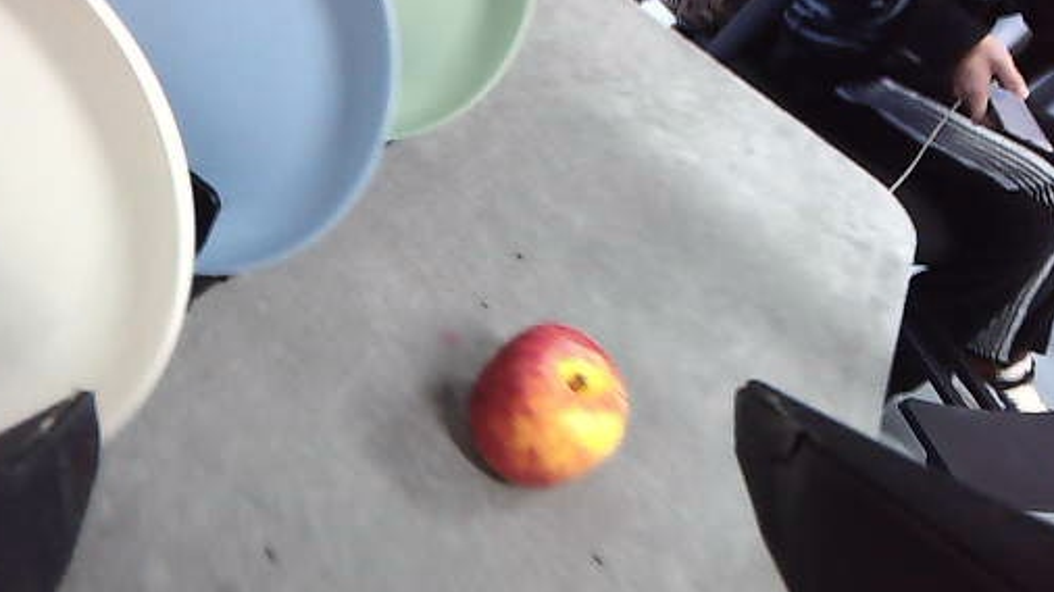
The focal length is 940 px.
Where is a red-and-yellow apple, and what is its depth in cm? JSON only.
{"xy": [550, 407], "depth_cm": 43.8}
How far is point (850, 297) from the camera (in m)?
0.710
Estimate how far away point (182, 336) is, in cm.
45.6
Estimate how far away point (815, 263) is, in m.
0.717
